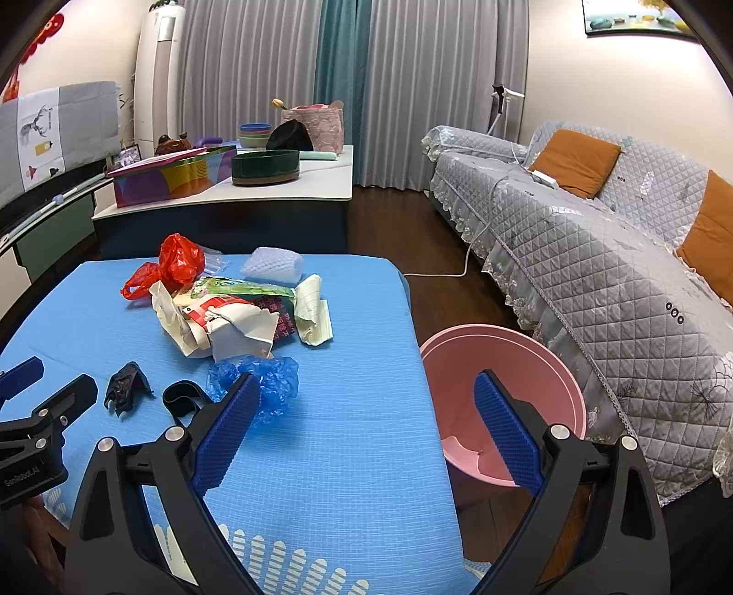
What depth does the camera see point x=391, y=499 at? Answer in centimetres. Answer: The depth is 17 centimetres.
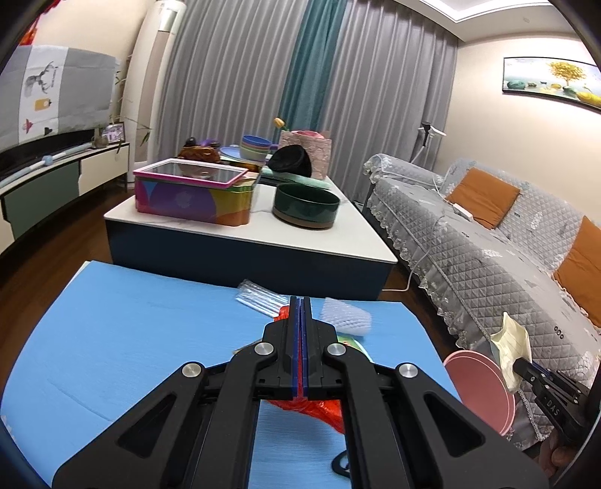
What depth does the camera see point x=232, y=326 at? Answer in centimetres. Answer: The depth is 33 centimetres.
